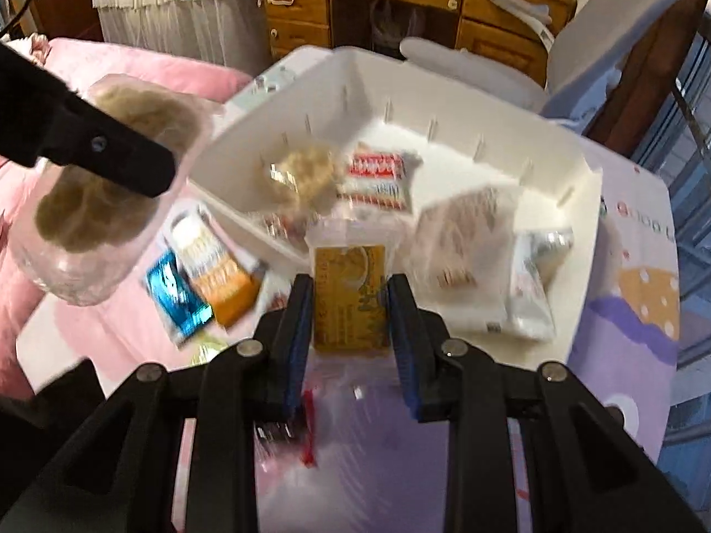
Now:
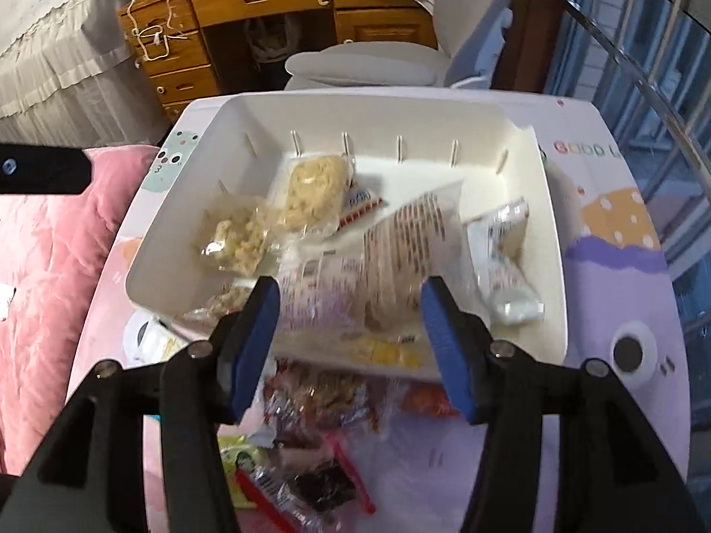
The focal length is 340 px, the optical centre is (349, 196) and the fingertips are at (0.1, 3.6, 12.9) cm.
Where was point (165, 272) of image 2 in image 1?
[228, 170]
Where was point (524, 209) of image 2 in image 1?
[569, 239]
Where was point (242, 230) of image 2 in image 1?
[309, 167]
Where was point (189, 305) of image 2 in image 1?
[241, 207]
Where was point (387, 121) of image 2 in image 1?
[476, 119]
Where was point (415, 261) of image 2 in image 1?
[457, 242]
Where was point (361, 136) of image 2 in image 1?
[448, 124]
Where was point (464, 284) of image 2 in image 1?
[496, 279]
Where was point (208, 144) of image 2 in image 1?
[305, 84]
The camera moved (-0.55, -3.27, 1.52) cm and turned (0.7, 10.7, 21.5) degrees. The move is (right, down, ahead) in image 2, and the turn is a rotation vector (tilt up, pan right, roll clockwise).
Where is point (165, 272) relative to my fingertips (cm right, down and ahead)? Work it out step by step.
Match in image 1: (228, 170)
Lens distortion: too large to triangulate
Depth by eye ≈ 25.7 cm
Right of the camera ≈ -15.9 cm
Down from the camera ≈ 6.5 cm
From the fingertips = (right, down, depth) − fingertips = (-15.9, 6.5, 25.7) − (0.1, 3.6, 12.9) = (-16.0, 2.9, 12.8) cm
Between the fingers? no
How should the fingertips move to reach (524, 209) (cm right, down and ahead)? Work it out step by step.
Match in image 1: (569, 239)
Lens distortion: too large to triangulate
Depth by eye ≈ 25.6 cm
Right of the camera ≈ 14.5 cm
Down from the camera ≈ 1.1 cm
From the fingertips = (right, down, depth) − fingertips = (14.5, 1.1, 25.6) − (0.1, 3.6, 12.9) = (14.4, -2.5, 12.7) cm
Between the fingers? no
